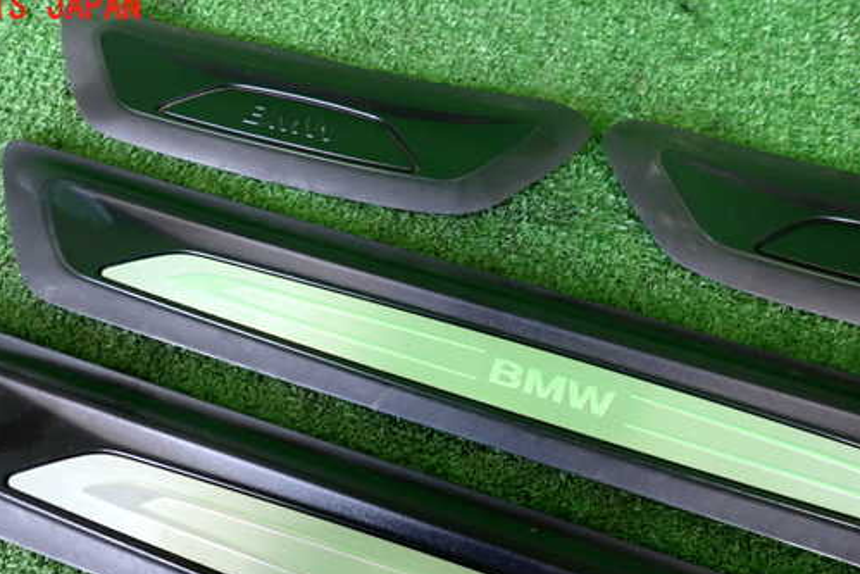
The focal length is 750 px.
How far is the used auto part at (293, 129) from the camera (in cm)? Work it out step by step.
Edges: (61, 40), (585, 143)
Physical size ≈ 36.5 cm
Size in pixels = √((585 − 61)² + (143 − 40)²) = 534 px
Depth = focal length × physical size ÷ size in pixels = 750 × 36.5 ÷ 534 = 51.3 cm
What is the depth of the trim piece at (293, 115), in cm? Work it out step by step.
Edges: (63, 52), (575, 154)
Physical size ≈ 35.7 cm
Size in pixels = √((575 − 63)² + (154 − 52)²) = 522 px
Depth = focal length × physical size ÷ size in pixels = 750 × 35.7 ÷ 522 = 51.3 cm
